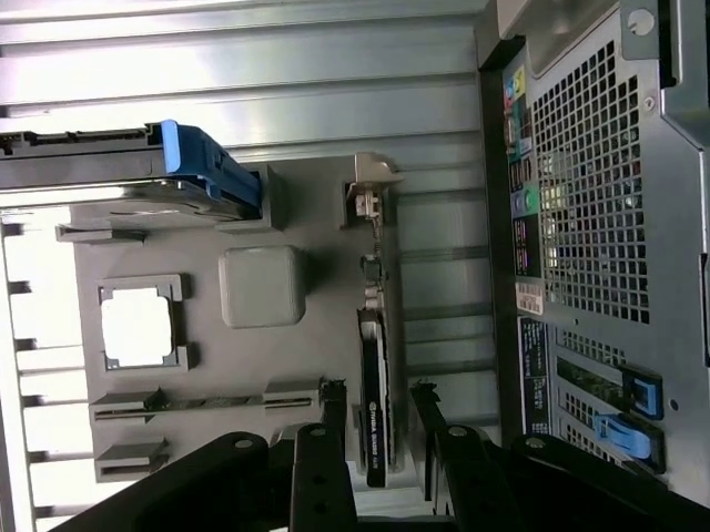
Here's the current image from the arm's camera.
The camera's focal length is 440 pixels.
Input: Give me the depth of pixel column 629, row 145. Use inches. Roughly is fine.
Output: 6
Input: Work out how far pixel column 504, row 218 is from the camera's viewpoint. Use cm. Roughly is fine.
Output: 28
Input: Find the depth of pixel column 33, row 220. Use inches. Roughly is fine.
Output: 12
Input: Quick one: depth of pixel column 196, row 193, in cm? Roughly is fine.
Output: 17
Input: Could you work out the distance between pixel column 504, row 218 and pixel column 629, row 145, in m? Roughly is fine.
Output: 0.12
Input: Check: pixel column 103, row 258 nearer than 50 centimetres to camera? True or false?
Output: true
